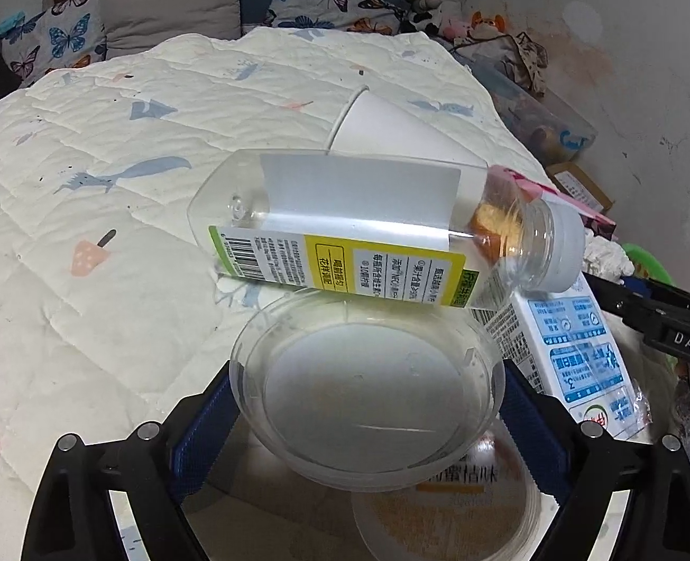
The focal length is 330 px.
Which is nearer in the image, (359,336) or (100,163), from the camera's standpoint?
(359,336)

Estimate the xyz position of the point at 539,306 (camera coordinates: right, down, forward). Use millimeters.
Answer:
(89, 13, 130)

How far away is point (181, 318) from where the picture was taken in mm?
135

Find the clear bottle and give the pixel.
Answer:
[368, 227]

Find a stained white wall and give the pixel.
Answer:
(658, 73)

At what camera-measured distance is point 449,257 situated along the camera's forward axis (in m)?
0.105

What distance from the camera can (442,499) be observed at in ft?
0.308

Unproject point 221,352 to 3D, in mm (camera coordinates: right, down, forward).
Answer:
(-53, 31, 131)

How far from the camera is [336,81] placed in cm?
29.9

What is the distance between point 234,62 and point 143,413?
35.3 centimetres

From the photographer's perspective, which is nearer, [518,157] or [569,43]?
[518,157]

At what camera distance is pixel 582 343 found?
0.400 feet

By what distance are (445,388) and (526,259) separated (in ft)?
0.199

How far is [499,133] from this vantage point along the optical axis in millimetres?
317

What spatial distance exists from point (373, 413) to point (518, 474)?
0.063m

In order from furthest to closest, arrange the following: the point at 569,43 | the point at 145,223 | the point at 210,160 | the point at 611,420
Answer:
1. the point at 569,43
2. the point at 210,160
3. the point at 145,223
4. the point at 611,420

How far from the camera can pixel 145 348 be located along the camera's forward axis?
0.123 metres

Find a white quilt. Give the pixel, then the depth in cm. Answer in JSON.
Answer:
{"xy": [103, 190], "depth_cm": 16.3}

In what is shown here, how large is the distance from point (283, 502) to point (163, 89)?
340 millimetres

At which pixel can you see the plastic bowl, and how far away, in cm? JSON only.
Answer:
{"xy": [368, 385], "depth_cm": 11.9}

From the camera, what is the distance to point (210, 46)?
310 millimetres
